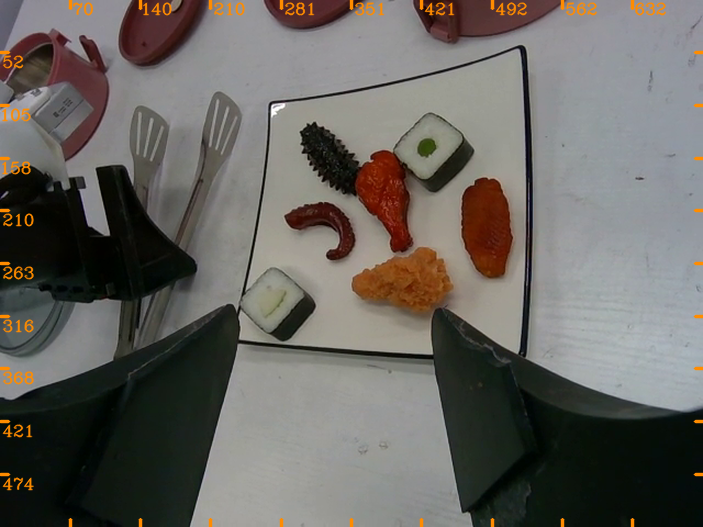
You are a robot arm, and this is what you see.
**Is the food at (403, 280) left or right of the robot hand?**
Right, that's it.

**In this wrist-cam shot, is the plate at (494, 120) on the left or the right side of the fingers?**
Easy: right.

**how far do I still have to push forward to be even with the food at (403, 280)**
3.1 inches from the fingertips.

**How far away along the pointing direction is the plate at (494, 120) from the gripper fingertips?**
Roughly 7.9 inches ahead of the tips.

